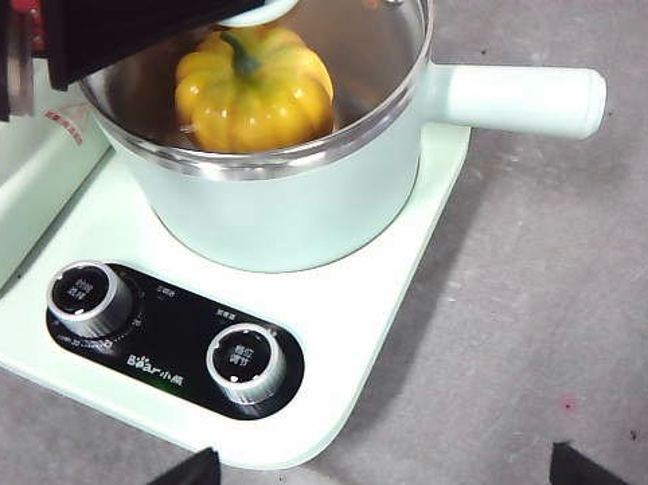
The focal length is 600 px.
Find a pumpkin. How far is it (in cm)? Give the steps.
Position in the image: (256, 87)
Endpoints: (175, 99), (331, 80)
Span in pixels = sqrt((331 - 175)^2 + (99 - 80)^2) = 157 px
Physical span ≈ 8.0 cm
Depth = focal length * physical span / span in pixels = 600 * 8.0 / 157 = 30.6 cm
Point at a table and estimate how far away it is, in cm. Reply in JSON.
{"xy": [643, 296], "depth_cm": 37.2}
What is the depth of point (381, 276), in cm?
31.5
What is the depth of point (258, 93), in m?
0.302
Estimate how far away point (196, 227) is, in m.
0.287
